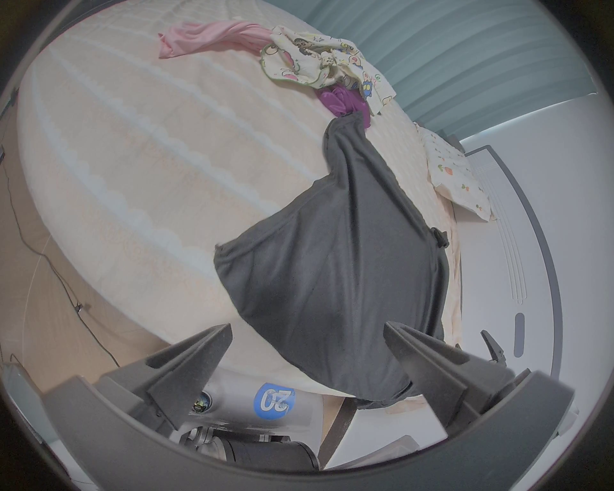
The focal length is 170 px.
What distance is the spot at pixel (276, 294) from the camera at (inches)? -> 5.6
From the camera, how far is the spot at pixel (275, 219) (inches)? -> 6.3
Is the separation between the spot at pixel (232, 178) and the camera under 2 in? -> Nope.
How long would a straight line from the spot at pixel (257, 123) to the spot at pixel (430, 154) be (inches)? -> 35.1
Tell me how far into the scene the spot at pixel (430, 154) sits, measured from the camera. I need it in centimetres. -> 64.8
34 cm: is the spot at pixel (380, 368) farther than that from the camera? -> Nope.
